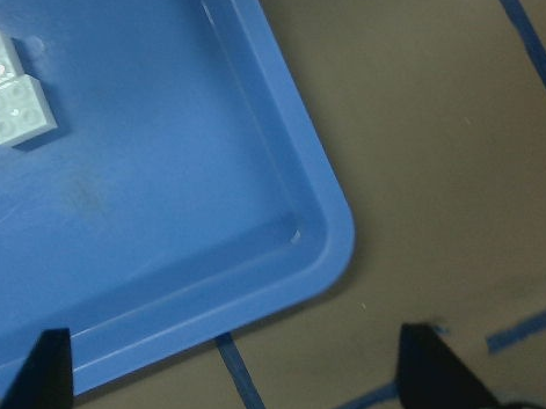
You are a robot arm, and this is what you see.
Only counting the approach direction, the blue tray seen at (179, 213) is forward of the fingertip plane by 16.0 centimetres.
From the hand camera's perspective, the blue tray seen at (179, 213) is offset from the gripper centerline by 0.3 centimetres up.
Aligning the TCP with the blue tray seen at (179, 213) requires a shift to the left.
